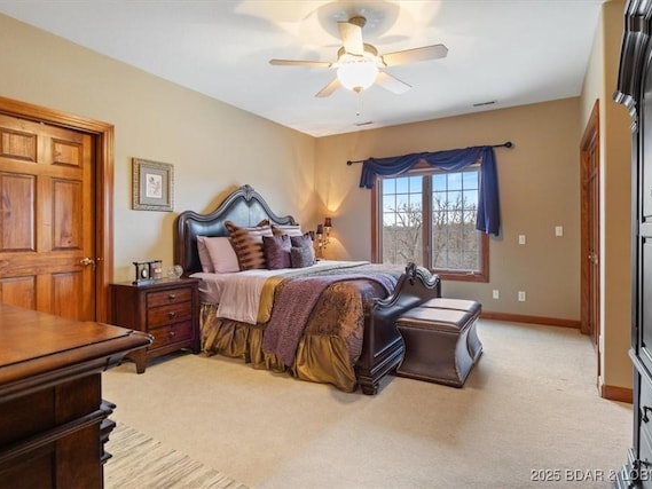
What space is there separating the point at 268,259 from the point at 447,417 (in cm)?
239

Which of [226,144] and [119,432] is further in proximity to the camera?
[226,144]

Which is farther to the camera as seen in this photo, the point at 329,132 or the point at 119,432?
the point at 329,132

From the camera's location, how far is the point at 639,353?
143cm

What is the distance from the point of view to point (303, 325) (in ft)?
9.88

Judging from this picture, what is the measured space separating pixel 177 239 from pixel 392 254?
3168 mm

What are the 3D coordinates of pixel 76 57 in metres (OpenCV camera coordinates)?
(-2.09, -1.56, 3.26)

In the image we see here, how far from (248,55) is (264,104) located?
4.37ft

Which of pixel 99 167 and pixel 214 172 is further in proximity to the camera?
pixel 214 172

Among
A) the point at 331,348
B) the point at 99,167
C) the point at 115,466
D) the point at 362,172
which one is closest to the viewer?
the point at 115,466

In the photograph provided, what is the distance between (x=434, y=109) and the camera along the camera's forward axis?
4.99 m

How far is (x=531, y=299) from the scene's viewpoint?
482cm

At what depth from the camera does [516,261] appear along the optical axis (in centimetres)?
491

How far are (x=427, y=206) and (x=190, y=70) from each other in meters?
3.50

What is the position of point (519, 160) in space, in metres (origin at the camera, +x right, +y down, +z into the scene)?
(2.44, -1.05, 4.87)

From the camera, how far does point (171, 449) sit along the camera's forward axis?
2.06 meters

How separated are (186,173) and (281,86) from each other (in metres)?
1.40

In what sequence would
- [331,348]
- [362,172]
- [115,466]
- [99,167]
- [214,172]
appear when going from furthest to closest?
[362,172]
[214,172]
[99,167]
[331,348]
[115,466]

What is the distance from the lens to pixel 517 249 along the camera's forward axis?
4.91 meters

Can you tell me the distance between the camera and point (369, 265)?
4.46 metres

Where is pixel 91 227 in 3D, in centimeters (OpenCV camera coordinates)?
(-209, -15, 347)

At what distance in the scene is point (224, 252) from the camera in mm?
4103

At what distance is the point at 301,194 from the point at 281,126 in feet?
3.50
